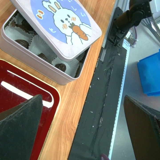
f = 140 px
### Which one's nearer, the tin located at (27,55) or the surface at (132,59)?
The tin located at (27,55).

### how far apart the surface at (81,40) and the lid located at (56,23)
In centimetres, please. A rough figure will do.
7 centimetres.

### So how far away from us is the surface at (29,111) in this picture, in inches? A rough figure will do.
4 inches.

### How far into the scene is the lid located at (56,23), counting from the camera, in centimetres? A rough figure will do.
32 centimetres.

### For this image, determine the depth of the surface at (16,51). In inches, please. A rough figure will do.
11 inches.

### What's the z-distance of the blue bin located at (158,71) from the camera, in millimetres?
500 millimetres.

